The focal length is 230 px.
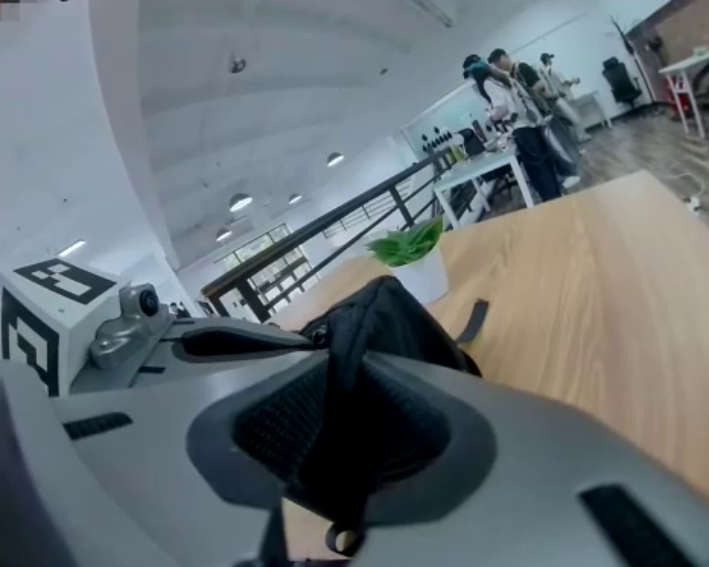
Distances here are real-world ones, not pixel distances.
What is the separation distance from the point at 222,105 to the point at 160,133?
112.2cm

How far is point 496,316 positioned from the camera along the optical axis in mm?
309

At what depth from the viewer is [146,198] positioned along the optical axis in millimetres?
1711

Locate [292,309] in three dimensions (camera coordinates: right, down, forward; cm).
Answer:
(-24.1, 10.5, 89.3)

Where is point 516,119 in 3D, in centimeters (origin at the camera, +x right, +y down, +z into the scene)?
(131.1, -122.9, 130.3)

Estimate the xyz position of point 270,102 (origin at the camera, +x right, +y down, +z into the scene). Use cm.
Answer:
(-157.0, -329.9, 325.0)

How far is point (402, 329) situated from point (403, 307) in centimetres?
1.3

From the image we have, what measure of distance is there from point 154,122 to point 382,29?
3985 millimetres

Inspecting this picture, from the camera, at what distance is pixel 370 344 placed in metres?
0.118

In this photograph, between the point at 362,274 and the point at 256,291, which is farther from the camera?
the point at 256,291

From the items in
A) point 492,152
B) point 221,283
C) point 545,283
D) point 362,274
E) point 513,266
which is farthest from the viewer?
point 492,152

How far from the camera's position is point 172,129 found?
98.92 inches

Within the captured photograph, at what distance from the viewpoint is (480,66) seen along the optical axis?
1.187 m

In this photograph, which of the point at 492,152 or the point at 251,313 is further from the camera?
the point at 492,152

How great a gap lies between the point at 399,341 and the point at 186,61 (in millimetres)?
3609

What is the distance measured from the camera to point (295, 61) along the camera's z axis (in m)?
2.492

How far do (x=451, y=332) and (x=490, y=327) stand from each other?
0.194 feet

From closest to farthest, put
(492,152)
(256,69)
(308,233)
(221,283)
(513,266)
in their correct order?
(513,266) → (221,283) → (308,233) → (492,152) → (256,69)

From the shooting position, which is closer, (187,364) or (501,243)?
(187,364)

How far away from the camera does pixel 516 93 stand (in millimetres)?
1183

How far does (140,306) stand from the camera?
0.114 meters

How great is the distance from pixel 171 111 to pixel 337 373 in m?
4.181

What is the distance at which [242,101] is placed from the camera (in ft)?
9.307
